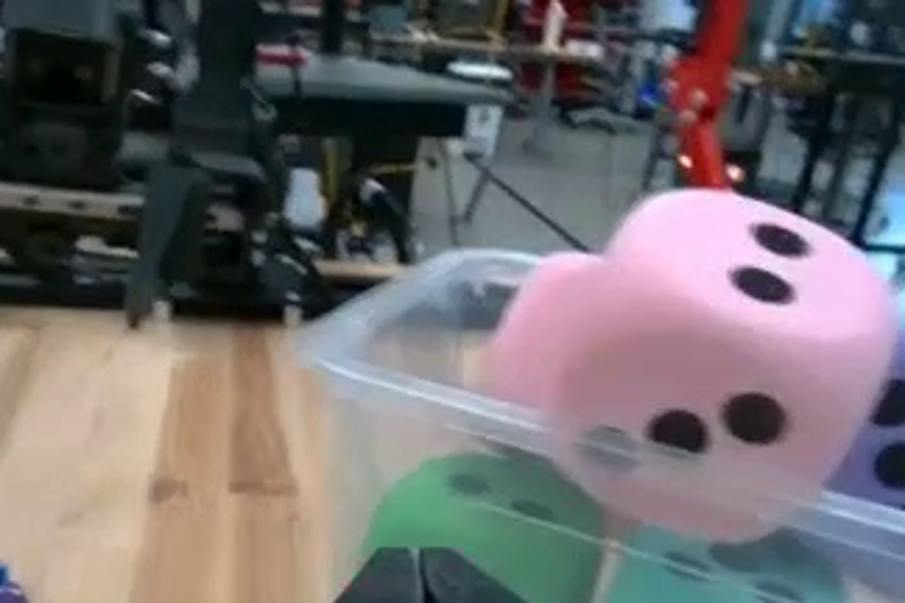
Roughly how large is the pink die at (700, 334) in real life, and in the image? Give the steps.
Real size ≈ 10.1 cm
Edge pixels: (615, 506), (766, 204)
Size in pixels = √((766 - 615)² + (506 - 204)²) = 338 px
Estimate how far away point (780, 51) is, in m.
4.19
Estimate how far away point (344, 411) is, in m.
0.32
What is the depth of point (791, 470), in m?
0.25
